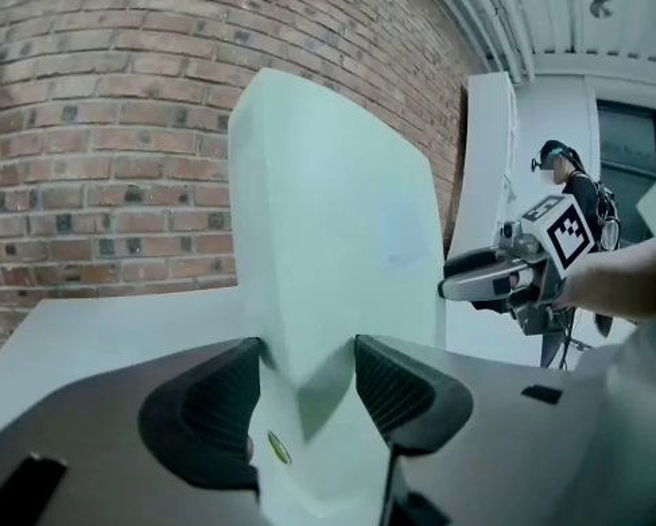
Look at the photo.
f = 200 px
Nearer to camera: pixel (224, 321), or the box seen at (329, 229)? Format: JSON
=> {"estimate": "box seen at (329, 229)"}
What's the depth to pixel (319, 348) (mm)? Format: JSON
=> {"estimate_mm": 114}
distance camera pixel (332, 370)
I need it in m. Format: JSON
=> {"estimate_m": 0.119}
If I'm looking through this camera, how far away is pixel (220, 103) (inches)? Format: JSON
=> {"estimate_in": 13.5}
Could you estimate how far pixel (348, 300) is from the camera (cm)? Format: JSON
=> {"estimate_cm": 12.4}
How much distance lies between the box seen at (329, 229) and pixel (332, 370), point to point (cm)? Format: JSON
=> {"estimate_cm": 8.4}
